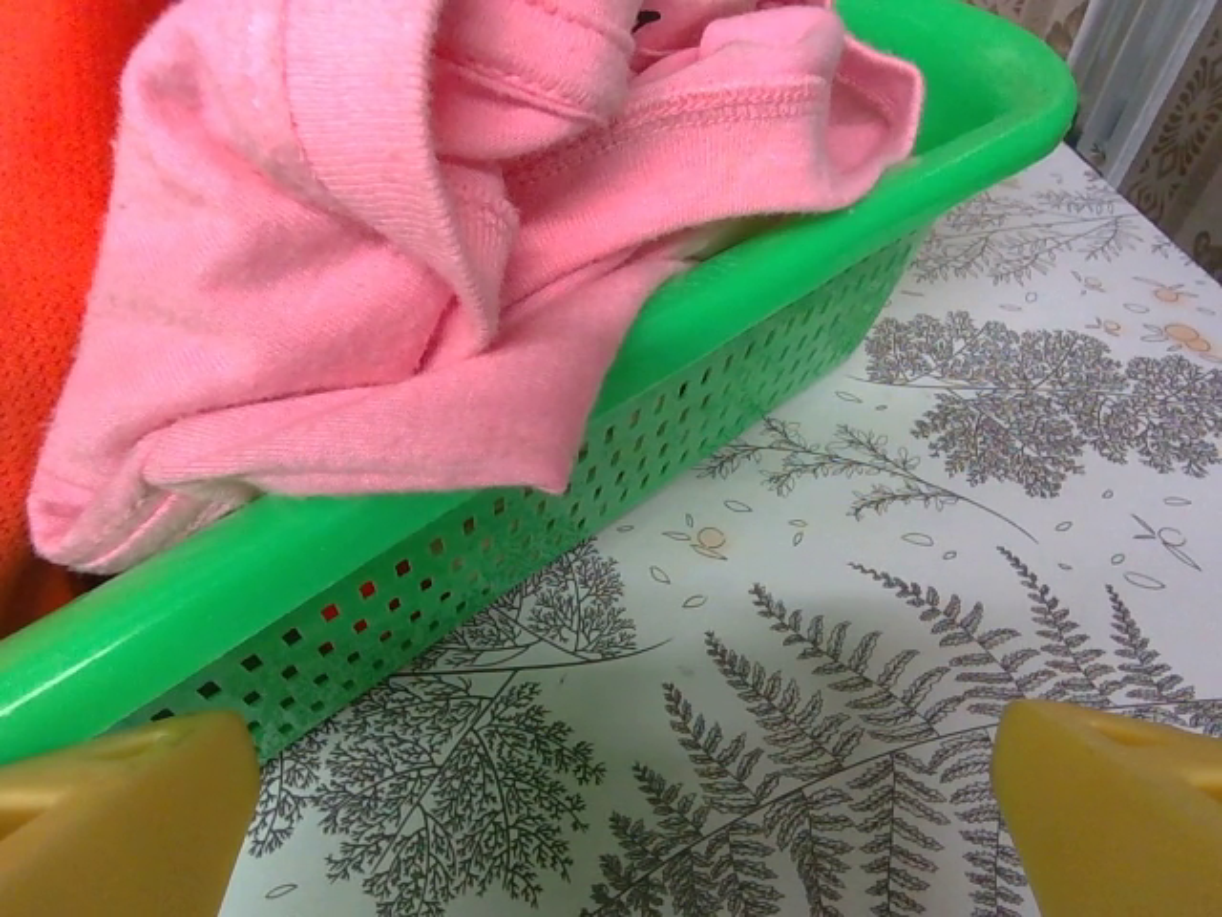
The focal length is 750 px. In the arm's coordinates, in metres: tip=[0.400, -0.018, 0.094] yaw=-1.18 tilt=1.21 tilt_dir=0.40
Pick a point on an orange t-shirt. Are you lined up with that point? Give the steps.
Orange t-shirt: pixel (65, 48)
Going straight down, the gripper lands at: (628, 907)
Error right in the image ~ -0.069 m
Error up in the image ~ 0.062 m
Image right, in the arm's axes = (cos(yaw), sin(yaw)) = (cos(-1.18), sin(-1.18)) = (0.381, -0.925)
Image up, in the arm's axes = (-sin(yaw), cos(yaw)) = (0.925, 0.381)
Move = error right * image right + error up * image up = -0.069 * (0.381, -0.925) + 0.062 * (0.925, 0.381) = (0.031, 0.087) m
New position = tip + move = (0.400, -0.018) + (0.031, 0.087) = (0.431, 0.069) m
Length of the move = sqrt(0.031**2 + 0.087**2) = 0.092 m
Lined up (within 0.02 m)? 0.092 >= 0.02, so no
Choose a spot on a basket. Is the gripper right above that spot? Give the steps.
Basket: pixel (277, 616)
Going straight down, the gripper lands at: (628, 907)
Error right in the image ~ -0.044 m
Error up in the image ~ 0.013 m
Image right, in the arm's axes = (cos(yaw), sin(yaw)) = (cos(-1.18), sin(-1.18)) = (0.381, -0.925)
Image up, in the arm's axes = (-sin(yaw), cos(yaw)) = (0.925, 0.381)
Move = error right * image right + error up * image up = -0.044 * (0.381, -0.925) + 0.013 * (0.925, 0.381) = (-0.005, 0.046) m
New position = tip + move = (0.400, -0.018) + (-0.005, 0.046) = (0.395, 0.028) m
Length of the move = sqrt((-0.005)**2 + 0.046**2) = 0.046 m
Lined up (within 0.02 m)? 0.046 >= 0.02, so no
